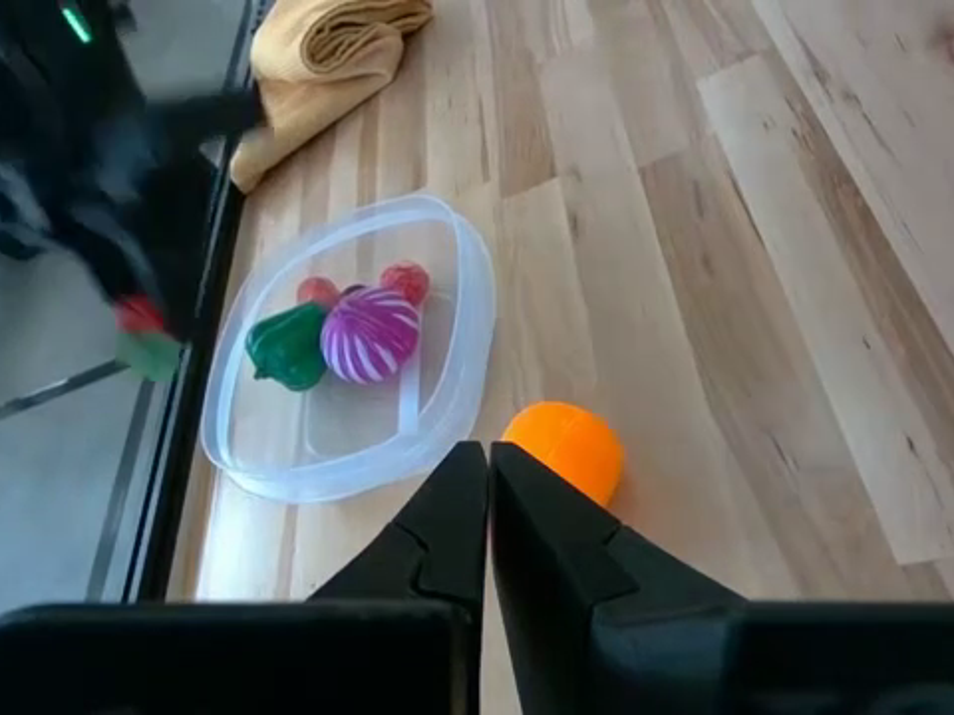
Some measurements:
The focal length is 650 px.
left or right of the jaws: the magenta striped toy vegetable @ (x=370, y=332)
I'd say left.
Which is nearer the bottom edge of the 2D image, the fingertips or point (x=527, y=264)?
The fingertips are nearer the bottom of the 2D image than point (x=527, y=264).
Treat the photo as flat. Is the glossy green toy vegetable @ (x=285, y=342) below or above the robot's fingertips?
In the photo, the glossy green toy vegetable @ (x=285, y=342) is above the robot's fingertips.
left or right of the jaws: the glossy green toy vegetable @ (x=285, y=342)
I'd say left.
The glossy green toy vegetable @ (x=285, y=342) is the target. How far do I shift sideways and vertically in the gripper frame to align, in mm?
It's 95 millimeters left and 54 millimeters down in the gripper's frame.
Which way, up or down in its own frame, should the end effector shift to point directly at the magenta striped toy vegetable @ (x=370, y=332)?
You'd move down.
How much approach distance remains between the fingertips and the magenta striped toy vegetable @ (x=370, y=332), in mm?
Something like 224 millimeters.
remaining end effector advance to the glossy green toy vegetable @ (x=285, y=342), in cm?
23.7 centimeters forward.
